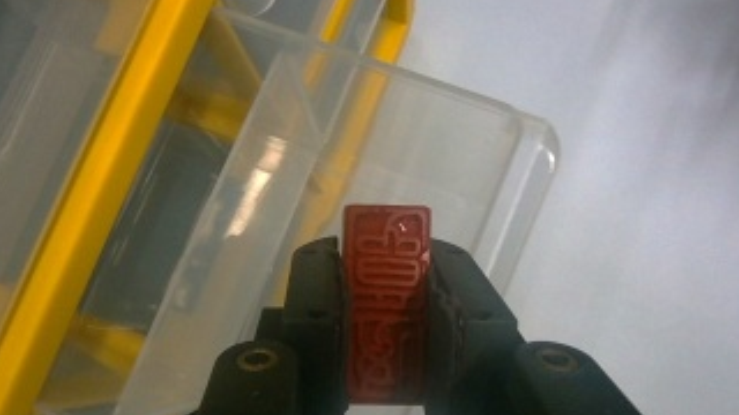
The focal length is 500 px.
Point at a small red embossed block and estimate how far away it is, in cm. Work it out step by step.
Position in the image: (386, 229)
Edge pixels: (386, 206), (386, 402)
Apparent size = 402 - 206 = 196 px
True size ~ 3.6 cm
Distance from the camera = focal length * true size / apparent size = 500 * 3.6 / 196 = 9.2 cm
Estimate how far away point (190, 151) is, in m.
0.23
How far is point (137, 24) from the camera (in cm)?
12.9
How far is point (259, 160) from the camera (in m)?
0.14
